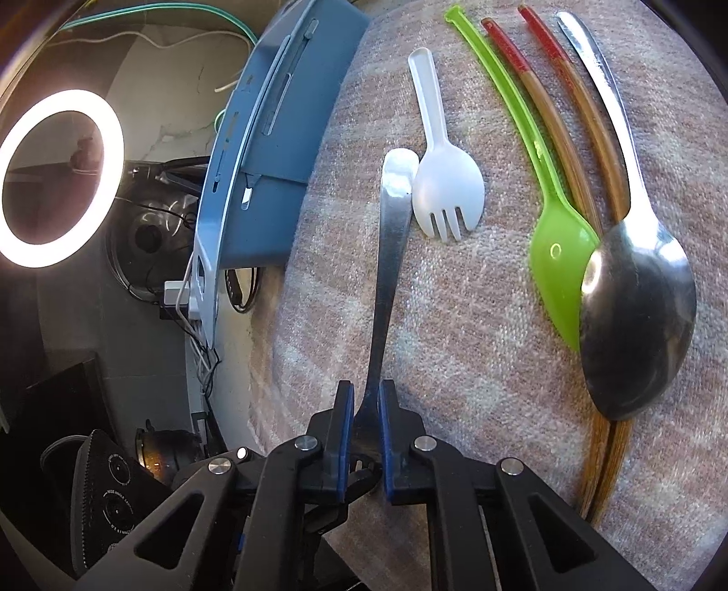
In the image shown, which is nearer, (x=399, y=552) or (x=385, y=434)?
(x=385, y=434)

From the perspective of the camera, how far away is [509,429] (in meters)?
0.080

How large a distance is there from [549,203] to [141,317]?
33.38 inches

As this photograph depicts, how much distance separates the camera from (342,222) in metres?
0.146

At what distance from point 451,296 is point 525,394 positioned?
43mm

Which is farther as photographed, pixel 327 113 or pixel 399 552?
pixel 327 113

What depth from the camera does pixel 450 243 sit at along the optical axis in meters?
0.098

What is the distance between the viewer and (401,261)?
0.379 feet

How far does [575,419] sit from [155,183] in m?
0.510

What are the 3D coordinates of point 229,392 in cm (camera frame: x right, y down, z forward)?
(-25.1, 13.9, 45.9)

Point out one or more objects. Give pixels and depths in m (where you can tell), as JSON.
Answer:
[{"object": "metal spoon", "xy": [637, 309]}, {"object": "ring light", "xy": [59, 177]}, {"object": "green spoon", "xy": [559, 240], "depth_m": 0.061}, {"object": "white plastic spork", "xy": [439, 181], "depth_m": 0.095}]

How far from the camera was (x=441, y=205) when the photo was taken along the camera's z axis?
9.5 centimetres

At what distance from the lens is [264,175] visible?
0.537 feet

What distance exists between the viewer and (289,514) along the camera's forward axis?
0.050 m

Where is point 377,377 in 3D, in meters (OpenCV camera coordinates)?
(0.005, 0.027, 0.124)

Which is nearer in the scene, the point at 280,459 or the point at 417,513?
the point at 280,459

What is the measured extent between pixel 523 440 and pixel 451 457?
28mm

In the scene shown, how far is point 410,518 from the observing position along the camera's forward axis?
11.1 cm
